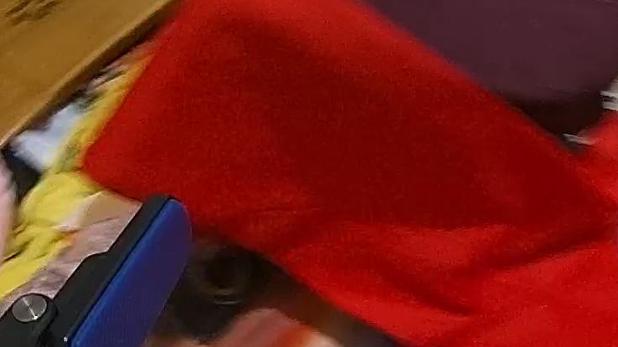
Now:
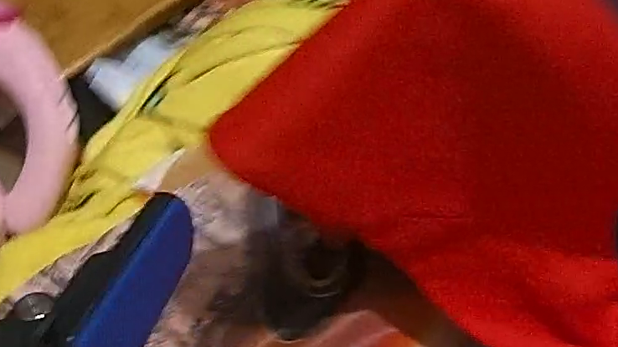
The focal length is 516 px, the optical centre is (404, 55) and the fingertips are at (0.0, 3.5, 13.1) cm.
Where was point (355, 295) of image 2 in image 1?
[257, 298]
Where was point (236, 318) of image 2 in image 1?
[158, 331]
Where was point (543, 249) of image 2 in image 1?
[391, 227]
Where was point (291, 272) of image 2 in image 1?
[197, 284]
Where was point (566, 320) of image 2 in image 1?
[435, 290]
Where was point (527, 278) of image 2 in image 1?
[387, 254]
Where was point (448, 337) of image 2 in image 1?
[342, 322]
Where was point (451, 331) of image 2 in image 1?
[340, 315]
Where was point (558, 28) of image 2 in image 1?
[320, 31]
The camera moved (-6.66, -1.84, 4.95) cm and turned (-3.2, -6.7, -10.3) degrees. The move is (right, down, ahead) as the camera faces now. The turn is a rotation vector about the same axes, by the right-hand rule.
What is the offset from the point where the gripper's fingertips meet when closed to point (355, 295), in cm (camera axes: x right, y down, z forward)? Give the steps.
Same point in image 1: (257, 298)
Lens distortion: too large to triangulate
Depth ≈ 32.1 cm
Right of the camera ≈ -3.4 cm
Down from the camera ≈ 16.3 cm
Offset = (right, down, depth) − fingertips = (-3.4, 16.3, 32.1) − (0.0, 3.5, 13.1) = (-3.4, 12.8, 19.0) cm
Between the fingers? no
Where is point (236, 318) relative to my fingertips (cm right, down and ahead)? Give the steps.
Same point in image 1: (158, 331)
Lens distortion: too large to triangulate
Depth ≈ 27.8 cm
Right of the camera ≈ -10.5 cm
Down from the camera ≈ 16.4 cm
Offset = (right, down, depth) − fingertips = (-10.5, 16.4, 27.8) − (0.0, 3.5, 13.1) = (-10.5, 12.9, 14.7) cm
Between the fingers? no
